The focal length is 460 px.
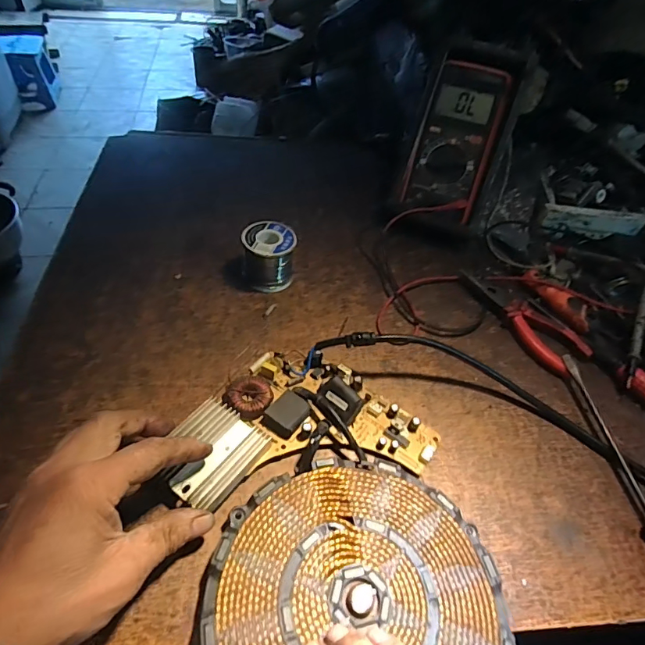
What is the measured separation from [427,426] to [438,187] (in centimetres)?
29.6

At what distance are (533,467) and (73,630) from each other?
328 mm

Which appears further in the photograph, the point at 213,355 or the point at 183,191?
the point at 183,191

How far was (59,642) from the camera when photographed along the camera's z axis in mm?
214

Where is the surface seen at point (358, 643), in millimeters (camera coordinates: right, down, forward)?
(19, 168, 239)

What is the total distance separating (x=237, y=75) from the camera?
2.464 meters

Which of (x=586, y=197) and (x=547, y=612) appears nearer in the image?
(x=547, y=612)

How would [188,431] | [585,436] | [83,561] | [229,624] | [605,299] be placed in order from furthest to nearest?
[605,299] > [585,436] > [188,431] > [229,624] > [83,561]

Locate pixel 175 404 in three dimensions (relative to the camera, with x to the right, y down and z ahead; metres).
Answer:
(-0.118, 0.066, 0.367)

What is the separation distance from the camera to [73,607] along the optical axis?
0.220 metres

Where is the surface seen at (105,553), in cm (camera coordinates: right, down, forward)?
(-11.5, 12.2, 24.1)

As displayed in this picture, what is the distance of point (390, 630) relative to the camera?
26.8 centimetres

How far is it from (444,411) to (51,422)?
0.313 meters

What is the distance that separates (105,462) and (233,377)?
14.8cm

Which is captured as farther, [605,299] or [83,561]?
[605,299]

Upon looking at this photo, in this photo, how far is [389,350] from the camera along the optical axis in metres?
0.431

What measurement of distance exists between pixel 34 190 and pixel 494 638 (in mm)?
2246

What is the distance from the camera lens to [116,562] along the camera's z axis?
242mm

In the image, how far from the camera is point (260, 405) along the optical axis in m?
0.355

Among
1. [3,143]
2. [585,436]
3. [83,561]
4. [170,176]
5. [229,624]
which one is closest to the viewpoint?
[83,561]

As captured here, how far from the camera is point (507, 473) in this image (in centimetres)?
36.2

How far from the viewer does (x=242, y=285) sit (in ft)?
1.520

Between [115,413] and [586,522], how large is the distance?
0.351m
